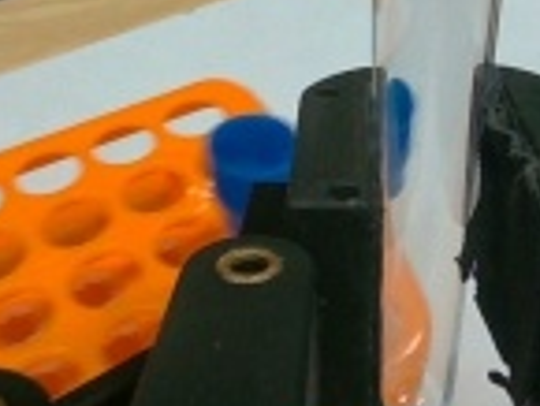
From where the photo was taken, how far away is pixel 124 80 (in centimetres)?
34.4

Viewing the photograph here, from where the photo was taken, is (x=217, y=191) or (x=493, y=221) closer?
(x=493, y=221)

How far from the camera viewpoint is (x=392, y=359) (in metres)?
0.102

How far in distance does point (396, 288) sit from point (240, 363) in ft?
0.117

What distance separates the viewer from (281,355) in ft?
0.204

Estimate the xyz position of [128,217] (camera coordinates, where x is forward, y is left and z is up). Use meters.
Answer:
(0.221, 0.037, -0.003)

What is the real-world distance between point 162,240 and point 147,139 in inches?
1.75

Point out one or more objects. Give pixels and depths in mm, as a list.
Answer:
- capped tube (437, 94): 75 mm

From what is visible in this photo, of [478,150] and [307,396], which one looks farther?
[478,150]

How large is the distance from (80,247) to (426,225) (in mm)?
145

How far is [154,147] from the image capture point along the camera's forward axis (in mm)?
241

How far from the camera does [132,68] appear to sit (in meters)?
0.349

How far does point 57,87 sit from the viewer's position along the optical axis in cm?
34.2

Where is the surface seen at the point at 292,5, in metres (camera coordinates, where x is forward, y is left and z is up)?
(0.379, -0.011, 0.094)

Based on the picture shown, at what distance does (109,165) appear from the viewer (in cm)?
23.6

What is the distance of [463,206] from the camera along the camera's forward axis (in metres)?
0.085

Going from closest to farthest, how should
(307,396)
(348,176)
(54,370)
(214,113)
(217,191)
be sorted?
(307,396) → (348,176) → (217,191) → (54,370) → (214,113)
